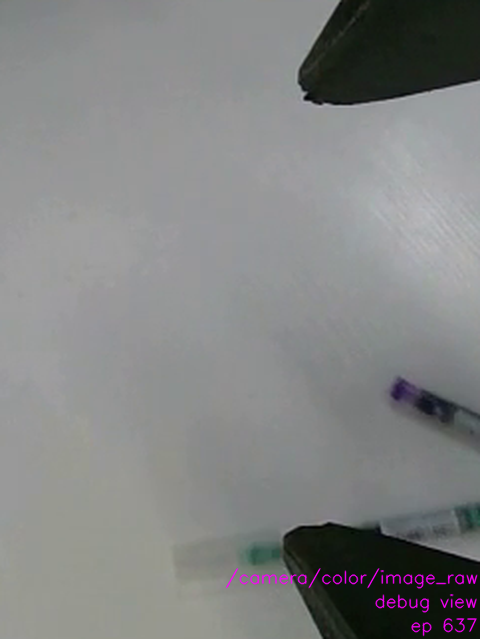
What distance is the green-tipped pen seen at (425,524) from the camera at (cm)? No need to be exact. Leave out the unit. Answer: 31
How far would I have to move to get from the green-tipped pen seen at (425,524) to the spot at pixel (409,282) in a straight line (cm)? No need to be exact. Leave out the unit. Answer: 11
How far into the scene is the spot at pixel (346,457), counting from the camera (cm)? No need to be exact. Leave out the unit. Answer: 33
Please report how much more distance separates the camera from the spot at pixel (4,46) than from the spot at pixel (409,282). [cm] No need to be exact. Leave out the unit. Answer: 11
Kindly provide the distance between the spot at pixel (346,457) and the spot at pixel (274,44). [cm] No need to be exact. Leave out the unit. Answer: 24
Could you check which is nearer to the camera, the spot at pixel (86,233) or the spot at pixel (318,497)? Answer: spot at pixel (318,497)
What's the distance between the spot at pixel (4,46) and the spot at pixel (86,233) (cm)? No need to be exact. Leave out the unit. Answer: 16
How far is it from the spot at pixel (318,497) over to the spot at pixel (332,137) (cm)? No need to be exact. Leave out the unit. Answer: 18
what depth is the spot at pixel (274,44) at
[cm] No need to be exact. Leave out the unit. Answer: 44
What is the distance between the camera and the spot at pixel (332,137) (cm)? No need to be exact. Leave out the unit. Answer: 40
